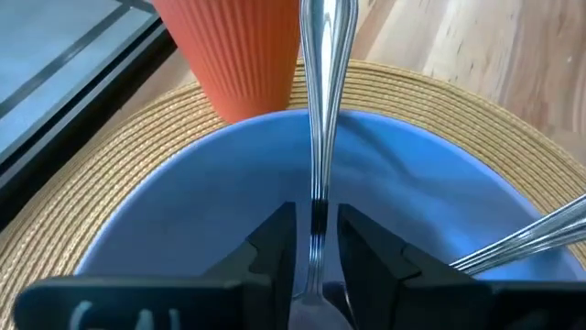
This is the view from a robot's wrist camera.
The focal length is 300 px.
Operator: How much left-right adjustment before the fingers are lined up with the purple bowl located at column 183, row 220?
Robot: Left: 5.5cm.
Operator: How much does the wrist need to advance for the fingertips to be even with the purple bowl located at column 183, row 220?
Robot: Roughly 0.7cm.
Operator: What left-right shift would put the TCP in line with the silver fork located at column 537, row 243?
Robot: Right: 6.5cm.
